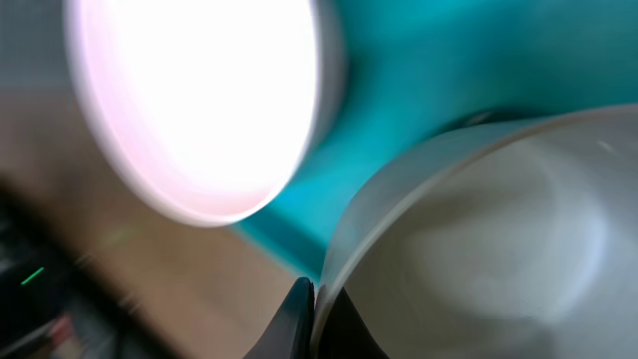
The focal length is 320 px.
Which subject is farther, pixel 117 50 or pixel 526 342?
pixel 117 50

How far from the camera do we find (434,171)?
0.11 metres

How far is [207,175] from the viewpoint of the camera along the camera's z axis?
5.91 inches

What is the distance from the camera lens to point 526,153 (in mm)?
108

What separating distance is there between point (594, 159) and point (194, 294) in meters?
0.25

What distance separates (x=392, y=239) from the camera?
130mm

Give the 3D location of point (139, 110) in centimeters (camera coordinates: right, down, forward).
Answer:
(-8.5, -3.3, 15.5)

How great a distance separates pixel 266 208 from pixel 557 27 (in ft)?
0.47

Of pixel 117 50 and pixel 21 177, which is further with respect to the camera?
pixel 21 177

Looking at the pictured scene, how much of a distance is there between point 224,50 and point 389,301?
13.5 centimetres

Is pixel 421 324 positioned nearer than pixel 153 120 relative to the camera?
Yes

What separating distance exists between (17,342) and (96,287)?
2.59 inches

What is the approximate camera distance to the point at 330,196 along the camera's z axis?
0.16m

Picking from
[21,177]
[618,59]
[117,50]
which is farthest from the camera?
[21,177]

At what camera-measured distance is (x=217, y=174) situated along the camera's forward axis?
151 millimetres

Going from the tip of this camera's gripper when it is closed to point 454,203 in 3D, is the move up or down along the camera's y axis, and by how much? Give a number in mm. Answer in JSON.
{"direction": "up", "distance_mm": 25}

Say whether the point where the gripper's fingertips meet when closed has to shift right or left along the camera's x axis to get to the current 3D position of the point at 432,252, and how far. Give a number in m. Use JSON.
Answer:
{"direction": "right", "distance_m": 0.048}

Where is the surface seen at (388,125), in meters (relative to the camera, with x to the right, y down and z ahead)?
(0.030, -0.022, 0.133)

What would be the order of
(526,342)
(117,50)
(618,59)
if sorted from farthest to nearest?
(117,50) → (526,342) → (618,59)

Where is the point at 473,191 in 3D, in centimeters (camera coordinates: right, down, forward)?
(5.8, 0.5, 11.9)

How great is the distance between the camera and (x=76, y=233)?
0.31 metres

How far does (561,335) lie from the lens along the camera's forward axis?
12.0 cm

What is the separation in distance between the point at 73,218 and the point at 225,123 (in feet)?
0.80

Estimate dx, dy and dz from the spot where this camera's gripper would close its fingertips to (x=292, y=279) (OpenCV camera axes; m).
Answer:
(-0.014, 0.025, 0.096)

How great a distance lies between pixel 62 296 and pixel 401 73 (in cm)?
35.3

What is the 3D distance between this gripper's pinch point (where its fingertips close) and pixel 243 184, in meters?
0.07

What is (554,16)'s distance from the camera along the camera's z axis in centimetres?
9.8
